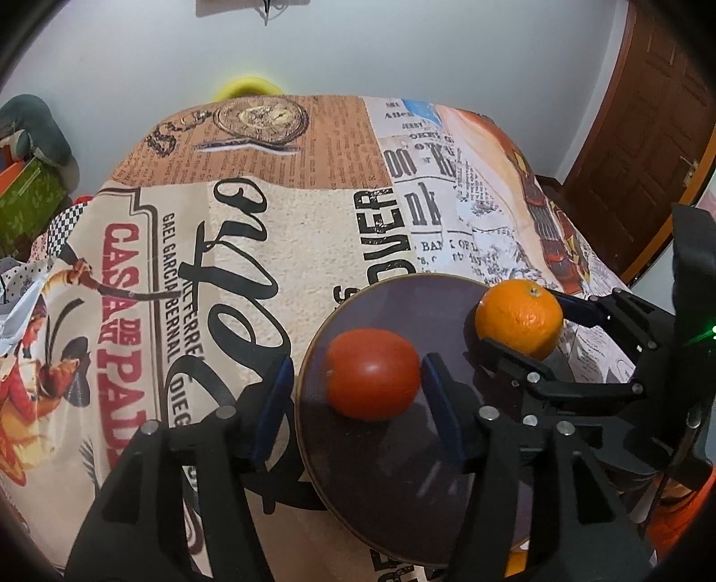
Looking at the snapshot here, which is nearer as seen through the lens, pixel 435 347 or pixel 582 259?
pixel 435 347

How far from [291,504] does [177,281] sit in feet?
0.56

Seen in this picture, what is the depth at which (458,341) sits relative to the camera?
175mm

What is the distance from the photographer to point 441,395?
9.0 centimetres

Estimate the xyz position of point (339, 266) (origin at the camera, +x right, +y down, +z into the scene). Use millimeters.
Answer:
(-15, -17, 215)

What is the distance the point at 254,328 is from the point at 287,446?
79mm

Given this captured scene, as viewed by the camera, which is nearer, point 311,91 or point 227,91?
point 227,91

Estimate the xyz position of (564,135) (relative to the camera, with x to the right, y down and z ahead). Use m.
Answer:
(1.433, -1.071, 1.293)

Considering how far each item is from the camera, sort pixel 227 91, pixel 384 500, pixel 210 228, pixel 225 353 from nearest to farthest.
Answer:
1. pixel 384 500
2. pixel 225 353
3. pixel 210 228
4. pixel 227 91

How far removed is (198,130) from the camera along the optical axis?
247mm

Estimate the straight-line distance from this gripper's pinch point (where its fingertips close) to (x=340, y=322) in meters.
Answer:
0.04

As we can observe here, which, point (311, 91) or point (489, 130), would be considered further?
point (311, 91)

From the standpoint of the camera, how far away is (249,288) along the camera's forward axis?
0.18 metres

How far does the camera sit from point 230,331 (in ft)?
0.53

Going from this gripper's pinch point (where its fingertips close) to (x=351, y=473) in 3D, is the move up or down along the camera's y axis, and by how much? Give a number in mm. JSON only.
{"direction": "down", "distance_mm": 52}

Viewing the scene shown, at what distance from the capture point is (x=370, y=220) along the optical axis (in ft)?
0.82

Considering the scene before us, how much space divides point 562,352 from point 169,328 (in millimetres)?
298

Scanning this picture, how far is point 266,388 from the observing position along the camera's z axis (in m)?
0.09

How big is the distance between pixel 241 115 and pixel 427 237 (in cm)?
28.6

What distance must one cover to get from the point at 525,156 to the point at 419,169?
1.70m

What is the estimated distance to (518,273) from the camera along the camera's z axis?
0.23 metres

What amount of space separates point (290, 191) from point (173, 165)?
140mm

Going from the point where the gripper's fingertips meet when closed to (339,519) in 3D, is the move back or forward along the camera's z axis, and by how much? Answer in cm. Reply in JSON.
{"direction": "back", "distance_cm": 4.1}

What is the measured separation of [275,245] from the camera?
21.3cm

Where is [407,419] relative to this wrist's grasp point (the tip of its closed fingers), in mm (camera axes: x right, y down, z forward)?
(27, 37, 7)

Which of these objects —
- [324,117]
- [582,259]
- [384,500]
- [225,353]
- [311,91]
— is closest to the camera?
[384,500]

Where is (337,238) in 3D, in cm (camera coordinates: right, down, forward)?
(-1.9, -4.3, 23.2)
